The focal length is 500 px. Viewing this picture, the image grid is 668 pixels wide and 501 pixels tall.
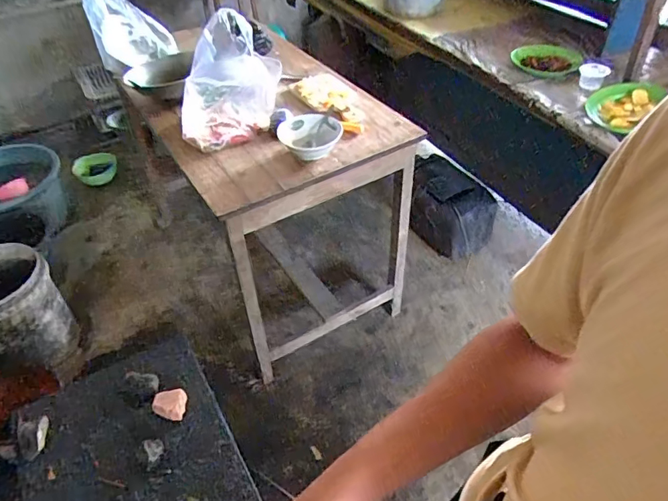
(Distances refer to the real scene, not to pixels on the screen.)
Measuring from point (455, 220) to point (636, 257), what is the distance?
5.743 ft

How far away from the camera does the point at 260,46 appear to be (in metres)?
1.638

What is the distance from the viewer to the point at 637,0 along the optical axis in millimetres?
1409

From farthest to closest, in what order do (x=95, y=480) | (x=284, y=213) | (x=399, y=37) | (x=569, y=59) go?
(x=399, y=37), (x=569, y=59), (x=284, y=213), (x=95, y=480)

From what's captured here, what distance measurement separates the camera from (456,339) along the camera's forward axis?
5.635 ft

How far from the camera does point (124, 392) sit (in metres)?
1.085

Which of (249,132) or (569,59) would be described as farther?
(569,59)

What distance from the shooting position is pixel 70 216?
2237 mm

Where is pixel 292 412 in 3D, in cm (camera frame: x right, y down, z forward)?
(-13.1, 51.6, 157.5)

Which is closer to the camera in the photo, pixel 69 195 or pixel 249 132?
pixel 249 132

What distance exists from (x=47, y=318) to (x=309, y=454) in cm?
101.5

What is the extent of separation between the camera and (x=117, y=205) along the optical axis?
2374 millimetres

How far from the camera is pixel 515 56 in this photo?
1657 mm

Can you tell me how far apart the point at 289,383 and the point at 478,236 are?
97.6cm

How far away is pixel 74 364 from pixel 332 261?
107.2 centimetres

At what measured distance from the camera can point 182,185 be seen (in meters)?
2.295

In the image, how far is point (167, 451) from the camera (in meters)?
1.004

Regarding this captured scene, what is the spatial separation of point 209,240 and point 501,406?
1910 mm

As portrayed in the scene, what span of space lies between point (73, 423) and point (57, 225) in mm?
1412

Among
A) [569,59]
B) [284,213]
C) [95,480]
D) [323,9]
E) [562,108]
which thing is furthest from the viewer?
[323,9]

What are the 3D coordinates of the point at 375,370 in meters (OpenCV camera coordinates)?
(0.139, 0.407, 1.677)

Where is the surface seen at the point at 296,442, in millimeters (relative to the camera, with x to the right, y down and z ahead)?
(-115, 582, 1502)

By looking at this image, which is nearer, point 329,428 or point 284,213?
point 284,213
